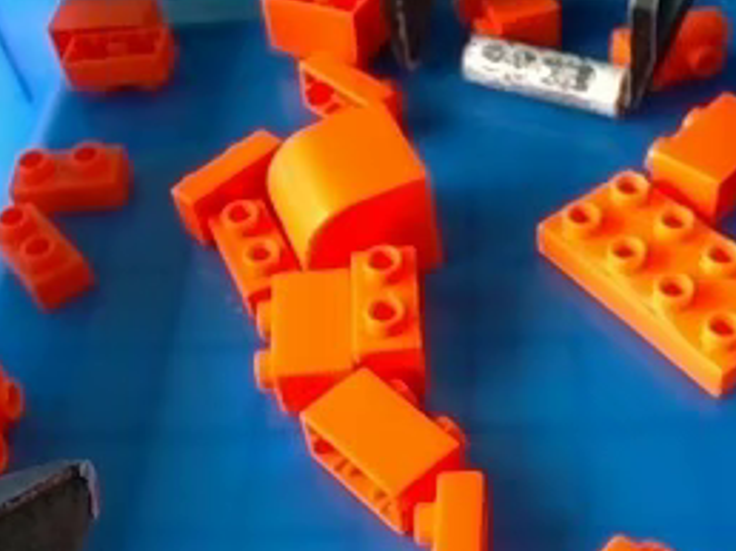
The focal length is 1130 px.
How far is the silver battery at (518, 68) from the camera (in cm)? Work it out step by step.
Real span ≈ 4.5 cm
Edges: (462, 55), (624, 93)
Apparent span = sqrt((624 - 462)^2 + (93 - 55)^2) = 166 px
Distance from the camera = focal length * real span / apparent span = 1130 * 4.5 / 166 = 30.6 cm
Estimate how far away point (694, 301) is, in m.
0.247
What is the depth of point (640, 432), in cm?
23.9
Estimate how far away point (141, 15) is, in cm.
33.0
